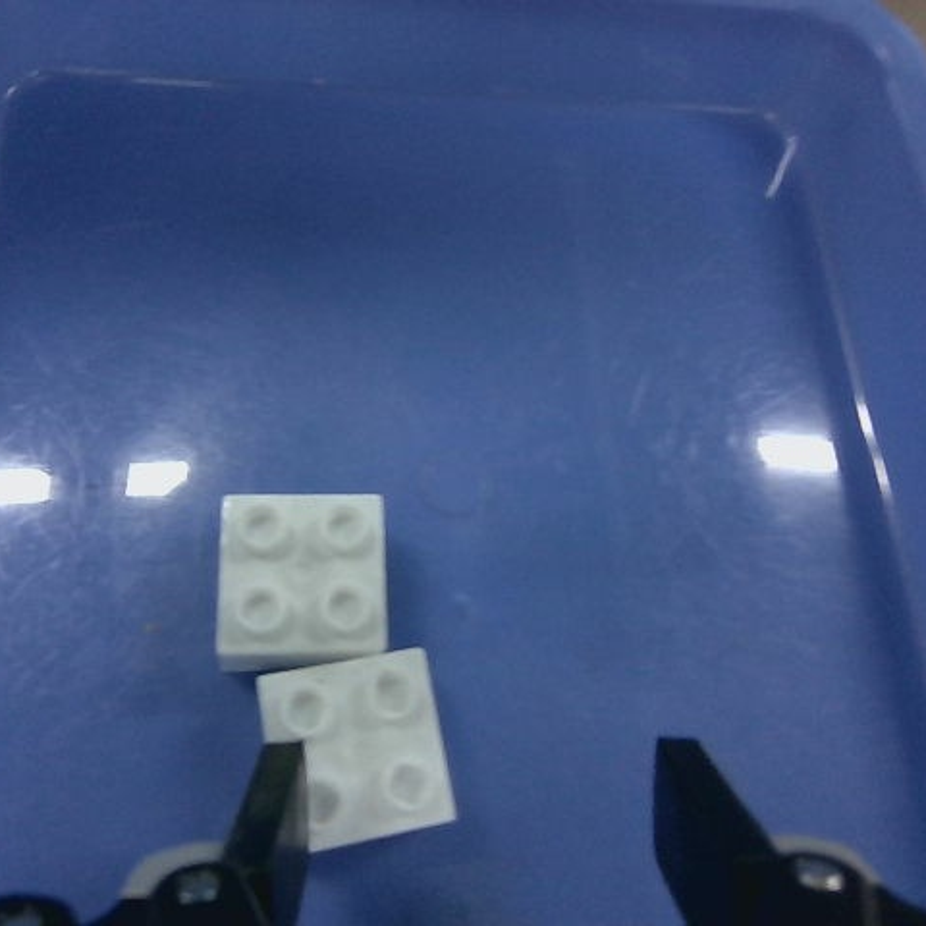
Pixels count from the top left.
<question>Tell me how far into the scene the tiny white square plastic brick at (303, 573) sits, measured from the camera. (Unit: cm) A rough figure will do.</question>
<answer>17</answer>
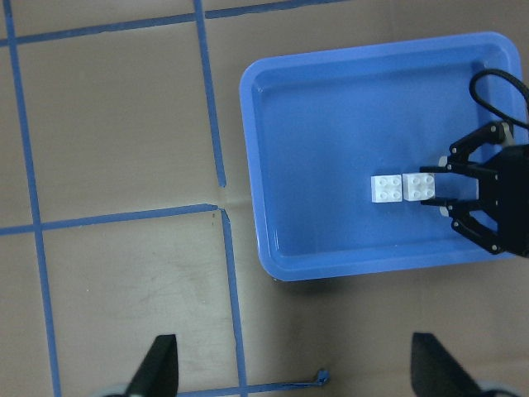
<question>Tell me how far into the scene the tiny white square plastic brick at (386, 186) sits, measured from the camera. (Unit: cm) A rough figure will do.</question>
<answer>47</answer>
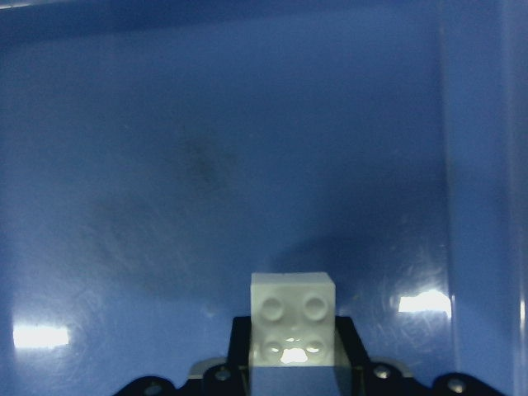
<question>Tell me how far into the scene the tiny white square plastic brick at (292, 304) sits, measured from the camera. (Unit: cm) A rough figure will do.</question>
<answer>15</answer>
